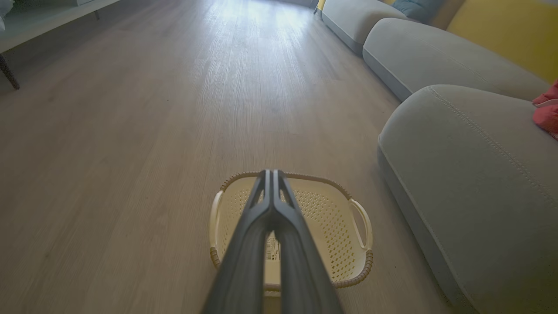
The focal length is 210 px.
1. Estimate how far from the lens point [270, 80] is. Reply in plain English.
It's roughly 115.4 centimetres from the lens.
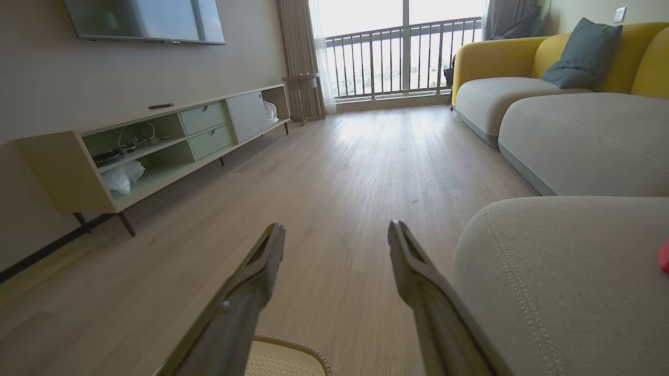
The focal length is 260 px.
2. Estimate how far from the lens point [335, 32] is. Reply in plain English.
It's roughly 321.2 centimetres from the lens.
